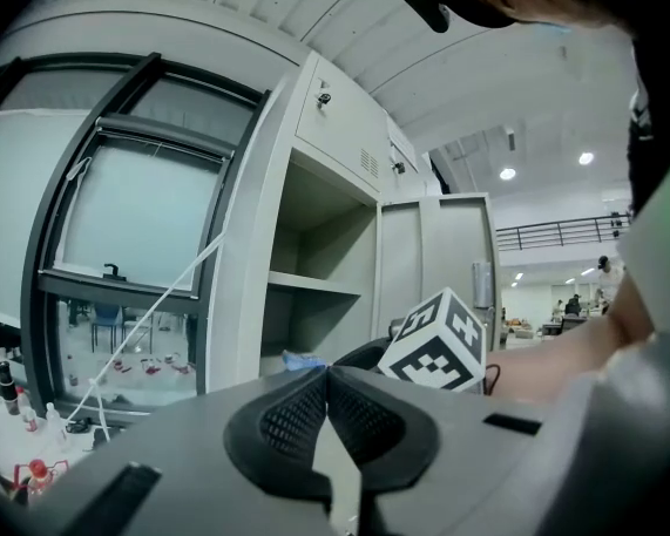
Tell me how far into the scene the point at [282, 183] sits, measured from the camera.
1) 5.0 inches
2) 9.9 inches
2
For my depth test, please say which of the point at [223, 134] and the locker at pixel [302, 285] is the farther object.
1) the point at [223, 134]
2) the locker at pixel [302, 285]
1
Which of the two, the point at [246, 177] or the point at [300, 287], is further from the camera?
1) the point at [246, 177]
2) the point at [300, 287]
1
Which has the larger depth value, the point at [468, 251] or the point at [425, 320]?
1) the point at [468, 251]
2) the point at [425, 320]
1
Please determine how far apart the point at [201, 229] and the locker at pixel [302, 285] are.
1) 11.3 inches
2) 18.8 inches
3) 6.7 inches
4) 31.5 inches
4
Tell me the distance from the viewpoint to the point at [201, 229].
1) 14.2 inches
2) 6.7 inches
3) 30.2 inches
3
